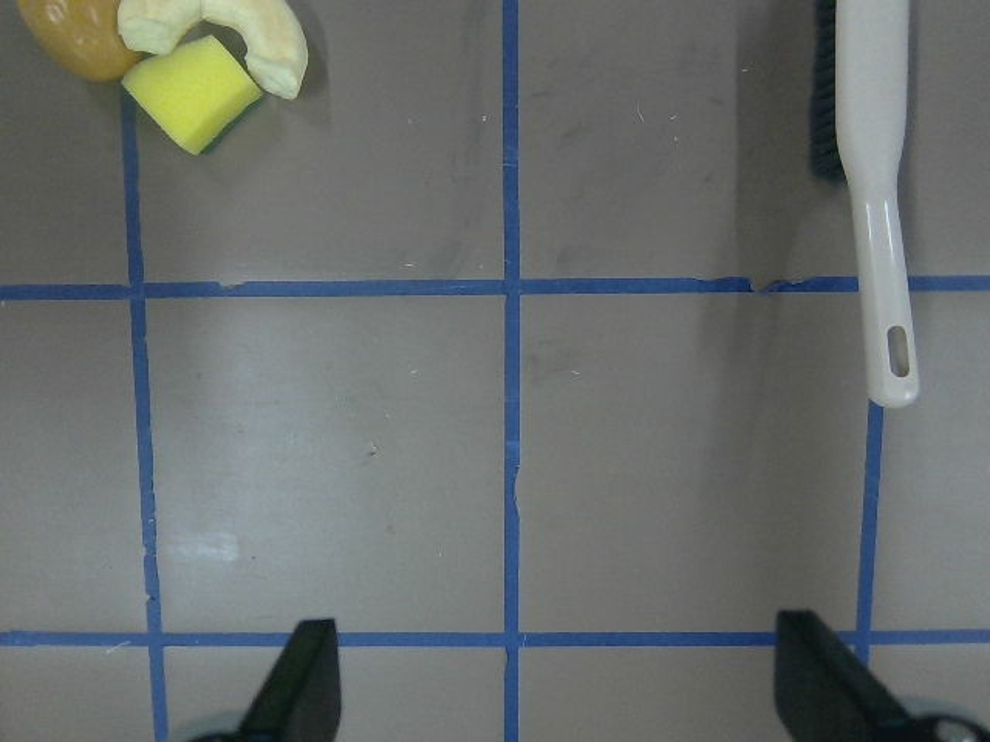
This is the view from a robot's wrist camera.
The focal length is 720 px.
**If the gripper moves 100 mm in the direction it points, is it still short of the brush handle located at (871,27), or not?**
Yep

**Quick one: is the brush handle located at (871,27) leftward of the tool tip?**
Nope

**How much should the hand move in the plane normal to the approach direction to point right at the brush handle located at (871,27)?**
Right by 191 mm / up by 223 mm

